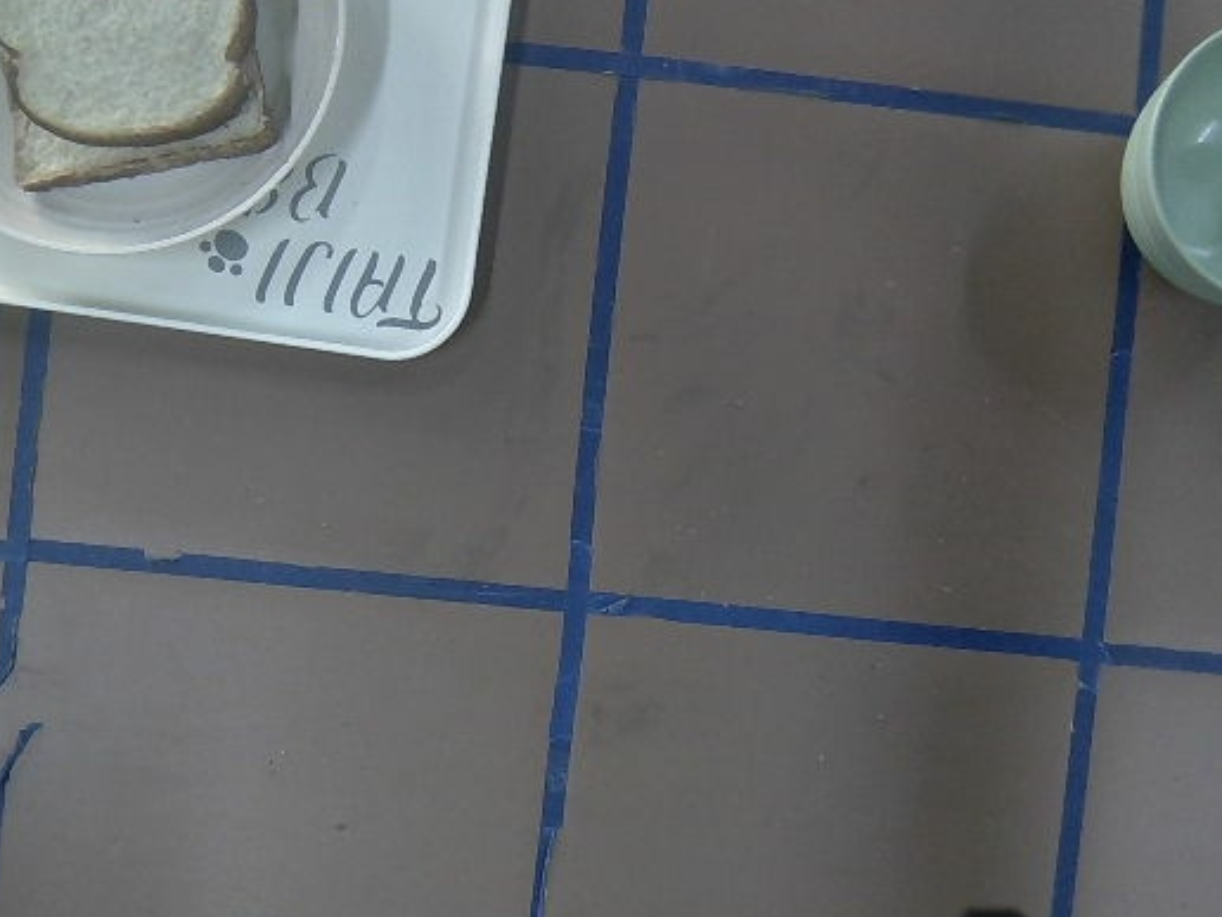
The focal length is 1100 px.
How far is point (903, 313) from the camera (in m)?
0.496
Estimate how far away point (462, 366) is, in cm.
48.7
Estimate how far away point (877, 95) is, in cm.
49.3
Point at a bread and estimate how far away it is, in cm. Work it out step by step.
Position in the image: (117, 58)
Endpoints: (3, 60), (252, 60)
Size in pixels = 252 - 3 = 249 px
Real size: about 9.6 cm
Distance from the camera = focal length * real size / size in pixels = 1100 * 9.6 / 249 = 42.4 cm
